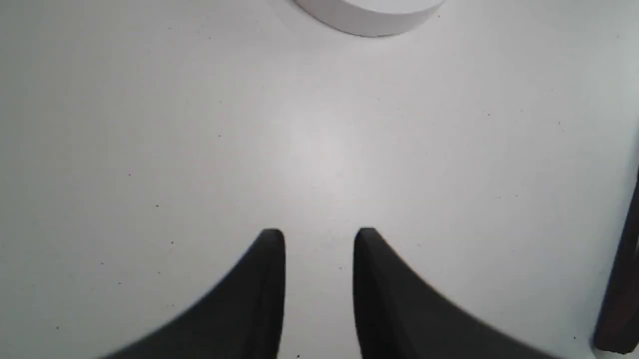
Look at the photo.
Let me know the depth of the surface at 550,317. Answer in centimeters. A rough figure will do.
About 31 cm.

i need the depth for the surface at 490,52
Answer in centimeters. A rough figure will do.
Close to 34 cm.

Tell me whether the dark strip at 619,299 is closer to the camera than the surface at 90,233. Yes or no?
No

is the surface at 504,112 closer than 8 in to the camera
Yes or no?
No

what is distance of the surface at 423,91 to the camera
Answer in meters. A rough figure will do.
That's 0.32 m.

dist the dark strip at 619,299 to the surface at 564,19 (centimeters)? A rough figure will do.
22 cm

